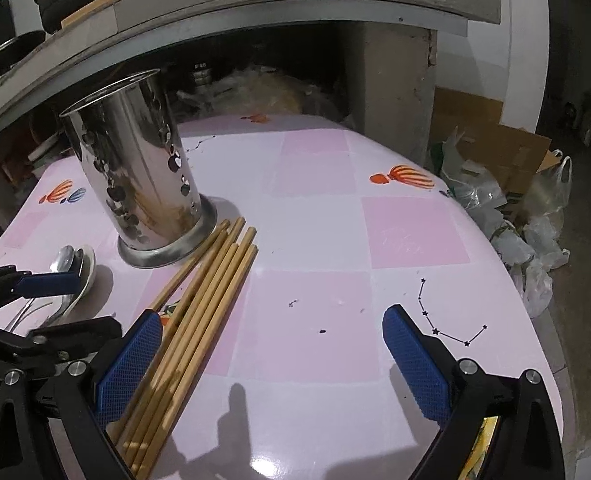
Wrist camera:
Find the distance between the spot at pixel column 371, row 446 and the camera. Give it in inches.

4.7 inches.

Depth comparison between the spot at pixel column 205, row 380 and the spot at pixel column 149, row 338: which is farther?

The spot at pixel column 205, row 380.

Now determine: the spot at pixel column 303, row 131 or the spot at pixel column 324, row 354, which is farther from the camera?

The spot at pixel column 303, row 131.

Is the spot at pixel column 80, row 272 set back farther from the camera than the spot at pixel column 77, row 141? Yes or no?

Yes.

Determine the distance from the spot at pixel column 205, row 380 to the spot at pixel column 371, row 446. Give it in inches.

4.6 inches.

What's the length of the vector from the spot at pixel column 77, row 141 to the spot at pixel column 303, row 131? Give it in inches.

13.5 inches.

